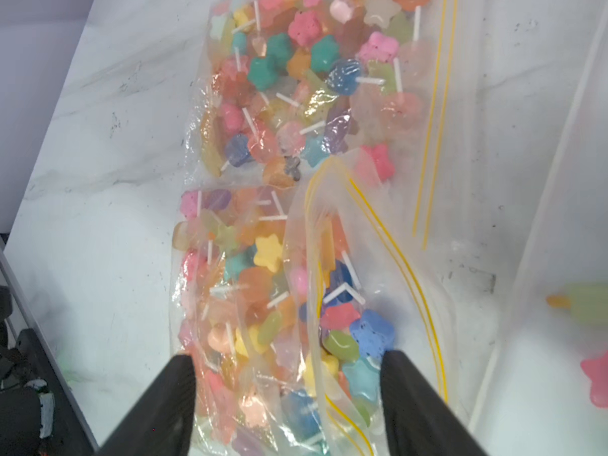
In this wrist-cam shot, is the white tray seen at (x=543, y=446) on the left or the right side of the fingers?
Right

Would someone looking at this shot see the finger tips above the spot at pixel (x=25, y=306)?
No

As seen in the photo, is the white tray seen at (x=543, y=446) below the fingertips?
Yes

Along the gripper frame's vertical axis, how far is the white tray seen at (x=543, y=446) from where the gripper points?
Down: 0.061 m

